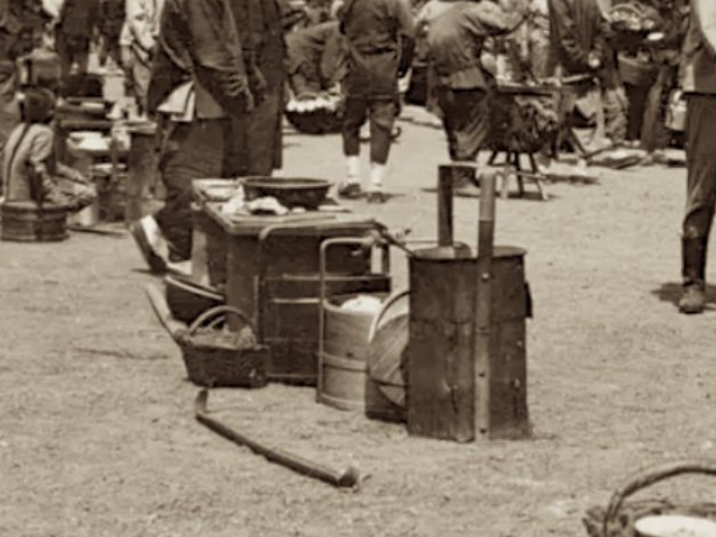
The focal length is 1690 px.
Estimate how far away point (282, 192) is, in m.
7.402
